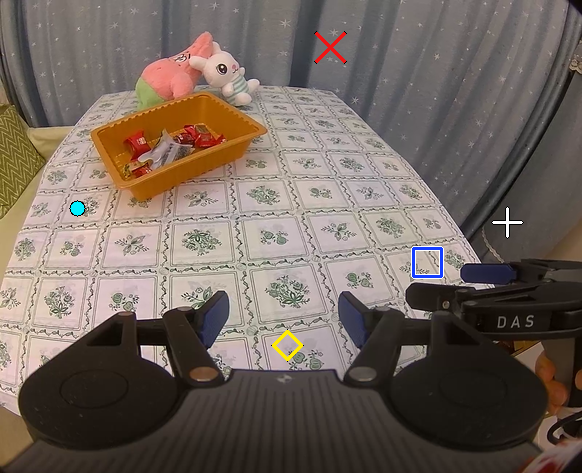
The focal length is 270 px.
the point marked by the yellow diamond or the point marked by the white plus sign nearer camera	the point marked by the yellow diamond
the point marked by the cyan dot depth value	353 millimeters
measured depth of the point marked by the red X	773 millimeters
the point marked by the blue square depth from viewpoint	392 millimeters
